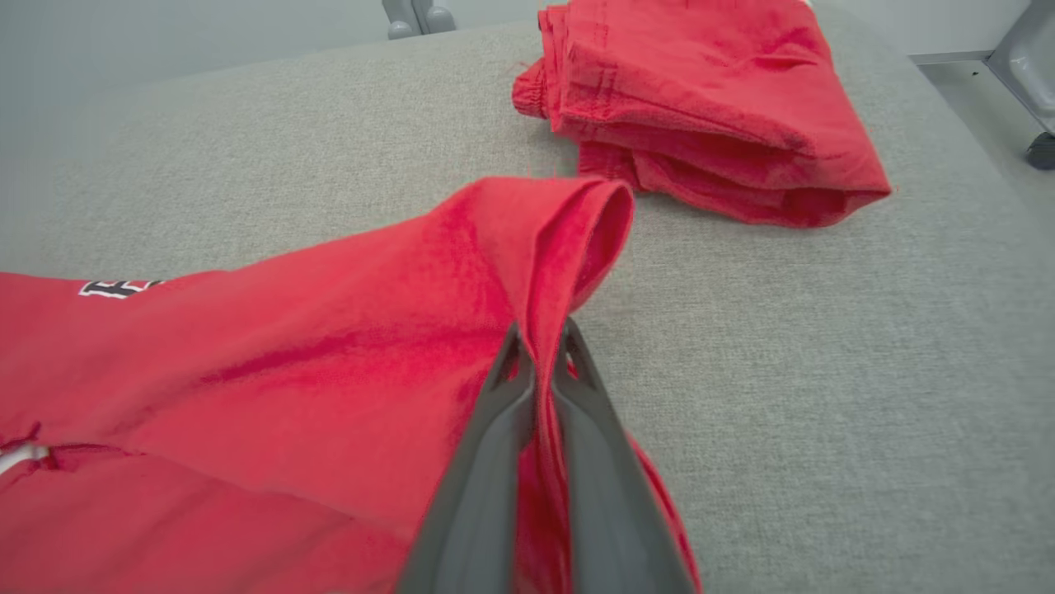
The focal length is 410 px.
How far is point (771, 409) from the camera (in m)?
0.15
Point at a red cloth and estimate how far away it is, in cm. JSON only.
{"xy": [686, 85], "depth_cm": 14.7}
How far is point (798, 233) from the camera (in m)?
0.18
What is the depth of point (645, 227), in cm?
19.1
